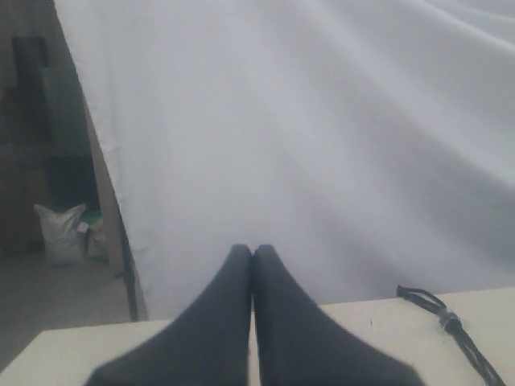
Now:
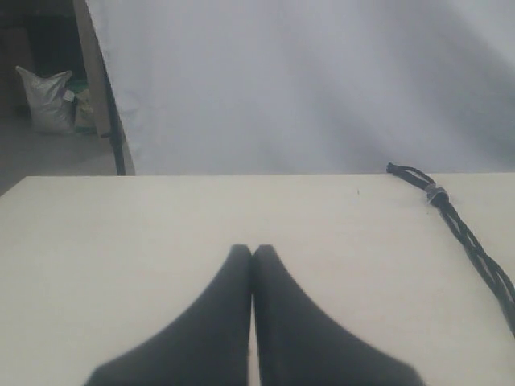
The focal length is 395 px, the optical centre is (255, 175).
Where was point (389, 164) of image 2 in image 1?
[398, 287]
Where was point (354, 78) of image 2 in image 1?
[351, 201]
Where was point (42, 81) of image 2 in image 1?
[57, 216]
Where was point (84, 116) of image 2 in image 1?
[96, 245]
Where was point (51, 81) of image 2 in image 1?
[67, 215]
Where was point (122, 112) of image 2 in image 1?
[135, 252]
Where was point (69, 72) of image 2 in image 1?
[83, 206]
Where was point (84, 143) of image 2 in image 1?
[96, 273]
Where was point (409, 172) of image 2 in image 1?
[419, 295]
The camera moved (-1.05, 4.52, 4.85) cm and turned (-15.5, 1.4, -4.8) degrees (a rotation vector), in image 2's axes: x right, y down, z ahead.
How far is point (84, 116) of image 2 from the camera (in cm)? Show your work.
In image 1: (96, 245)
Lens distortion: small
With the camera's turn undone = (96, 245) rotated by (15.5, -1.4, 4.8) degrees = (85, 124)
Parallax in y = 124 - 116 = 8 px, too small to triangulate
Depth ≈ 278.9 cm
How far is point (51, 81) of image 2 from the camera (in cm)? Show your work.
In image 1: (67, 215)
Lens distortion: small
With the camera's turn undone = (67, 215) rotated by (15.5, -1.4, 4.8) degrees = (54, 90)
Parallax in y = 90 - 81 = 9 px, too small to triangulate
Depth ≈ 266.9 cm
